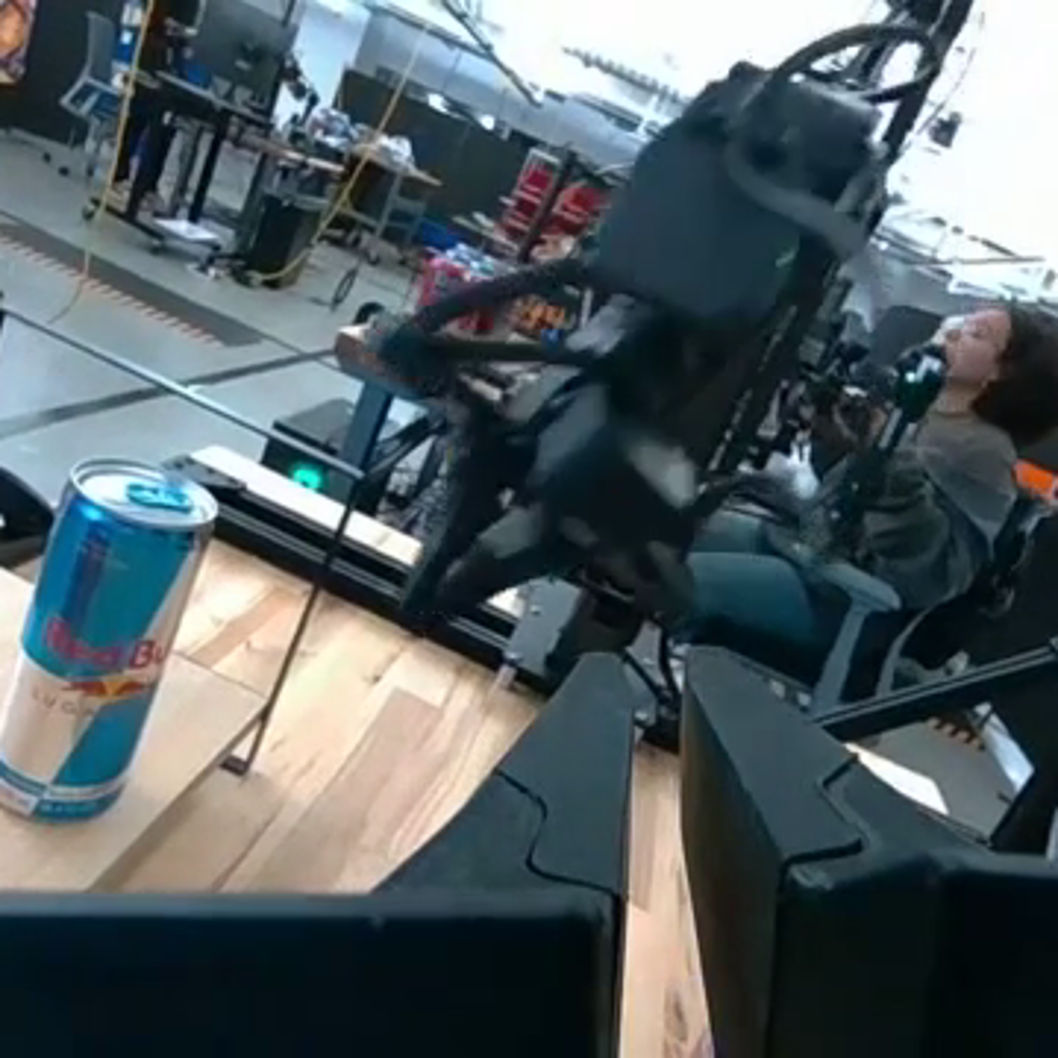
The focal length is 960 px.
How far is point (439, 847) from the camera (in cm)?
6.2
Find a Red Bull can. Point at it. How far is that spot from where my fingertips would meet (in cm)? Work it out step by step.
Where the fingertips would meet: pixel (635, 703), depth ≈ 11.0 cm
Red Bull can: pixel (133, 527), depth ≈ 33.0 cm
Forward = object depth - fingertip depth = 33.0 - 11.0 = 22.0 cm
Right of the fingertips ≈ -15.4 cm
Down from the fingertips ≈ -2.2 cm
Straight-line distance = √(forward² + right² + down²) = √(22.0² + (-15.4)² + (-2.2)²) = 26.9 cm
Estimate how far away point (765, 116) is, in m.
0.311
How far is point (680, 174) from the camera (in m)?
0.313
